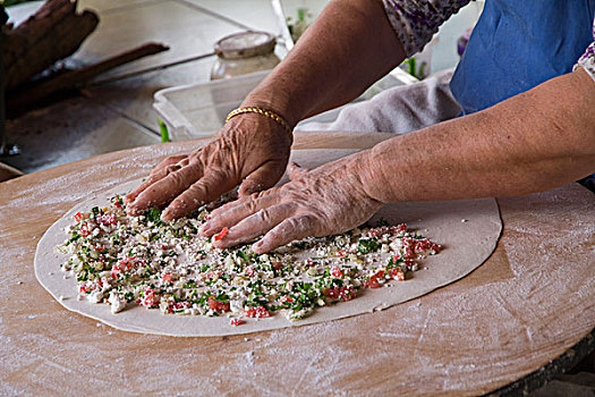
**Depth estimate for the metal lid at column 245, row 45, please.**
147.7 centimetres

**What's the depth of the white cloth at column 397, row 109 in this frame?**
103.2 centimetres

**Which is larger when measured along its greatest length, the gold bracelet at column 261, row 112 or the metal lid at column 245, row 45?**
The metal lid

